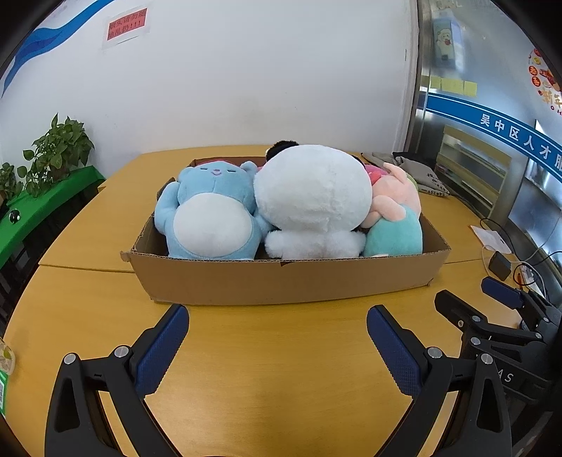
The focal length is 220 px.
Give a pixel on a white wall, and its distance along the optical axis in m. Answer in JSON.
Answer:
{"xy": [246, 80], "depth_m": 0.709}

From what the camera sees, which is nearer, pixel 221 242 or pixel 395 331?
pixel 395 331

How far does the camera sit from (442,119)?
0.719 meters

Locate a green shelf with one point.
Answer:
(32, 218)

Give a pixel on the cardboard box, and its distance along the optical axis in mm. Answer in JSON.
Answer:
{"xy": [281, 281], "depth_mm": 235}

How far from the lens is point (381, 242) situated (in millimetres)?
273

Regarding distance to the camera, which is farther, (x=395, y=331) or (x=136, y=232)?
(x=136, y=232)

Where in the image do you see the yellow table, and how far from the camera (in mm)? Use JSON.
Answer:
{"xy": [281, 351], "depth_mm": 221}

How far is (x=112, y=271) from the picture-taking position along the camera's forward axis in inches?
11.12

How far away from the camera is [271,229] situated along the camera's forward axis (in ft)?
1.001

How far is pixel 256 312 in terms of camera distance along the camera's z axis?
262 mm

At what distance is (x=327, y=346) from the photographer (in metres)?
0.229

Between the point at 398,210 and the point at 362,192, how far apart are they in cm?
6.4

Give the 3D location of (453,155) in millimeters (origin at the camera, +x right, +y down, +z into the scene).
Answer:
(845, -408, 720)

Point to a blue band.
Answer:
(492, 123)

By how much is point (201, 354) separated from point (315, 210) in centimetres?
20.9

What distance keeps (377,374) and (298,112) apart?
96.1 cm

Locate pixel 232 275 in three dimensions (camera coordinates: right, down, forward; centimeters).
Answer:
(-4.9, 3.8, 22.1)

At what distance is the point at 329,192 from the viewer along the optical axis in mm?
237

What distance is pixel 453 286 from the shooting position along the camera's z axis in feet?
1.010

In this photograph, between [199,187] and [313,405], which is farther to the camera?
[199,187]

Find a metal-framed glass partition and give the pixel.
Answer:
[492,148]

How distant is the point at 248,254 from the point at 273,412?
192 mm
